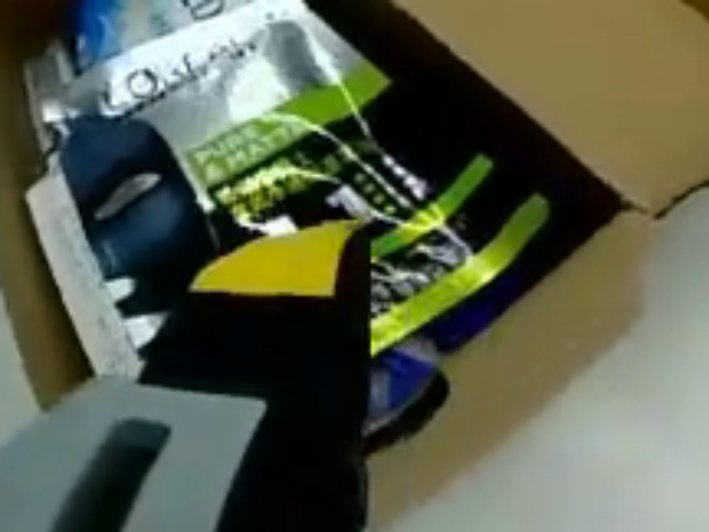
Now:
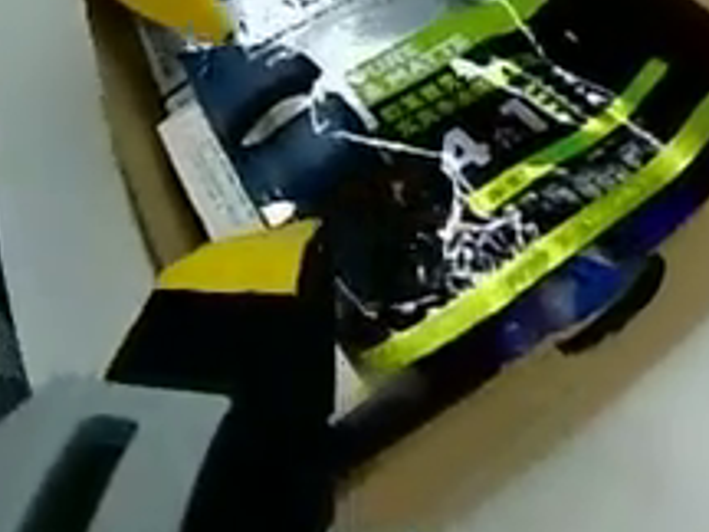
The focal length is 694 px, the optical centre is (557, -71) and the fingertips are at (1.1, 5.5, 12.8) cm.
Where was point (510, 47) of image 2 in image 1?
[345, 134]
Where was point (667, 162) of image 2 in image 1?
[477, 269]
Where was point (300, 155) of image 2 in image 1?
[144, 232]
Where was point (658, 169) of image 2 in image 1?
[468, 274]
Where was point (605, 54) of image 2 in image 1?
[435, 146]
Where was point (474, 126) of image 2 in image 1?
[301, 215]
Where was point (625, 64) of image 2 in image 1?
[453, 159]
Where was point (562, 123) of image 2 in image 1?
[383, 218]
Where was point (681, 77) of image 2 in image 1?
[505, 177]
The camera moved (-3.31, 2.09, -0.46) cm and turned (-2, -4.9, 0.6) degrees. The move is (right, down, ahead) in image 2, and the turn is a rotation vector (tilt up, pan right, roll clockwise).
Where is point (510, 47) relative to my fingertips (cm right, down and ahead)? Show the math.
Same point in image 1: (345, 134)
Lens distortion: too large to triangulate
Estimated depth ≈ 21.7 cm
Right of the camera = (x - centre x) * depth / focal length = (510 - 557) * 21.7 / 694 = -1.5 cm
Down from the camera = (y - centre y) * depth / focal length = (47 - (-71)) * 21.7 / 694 = 3.7 cm
From the fingertips = (right, down, depth) - fingertips = (-1.5, 3.7, 21.7) - (1.1, 5.5, 12.8) = (-2.6, -1.8, 8.9) cm
Between the fingers? no
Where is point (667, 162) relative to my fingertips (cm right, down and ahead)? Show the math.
Same point in image 1: (477, 269)
Lens distortion: too large to triangulate
Estimated depth ≈ 17.7 cm
Right of the camera ≈ 2.9 cm
Down from the camera ≈ 6.2 cm
From the fingertips = (right, down, depth) - fingertips = (2.9, 6.2, 17.7) - (1.1, 5.5, 12.8) = (1.8, 0.7, 4.9) cm
Between the fingers? no
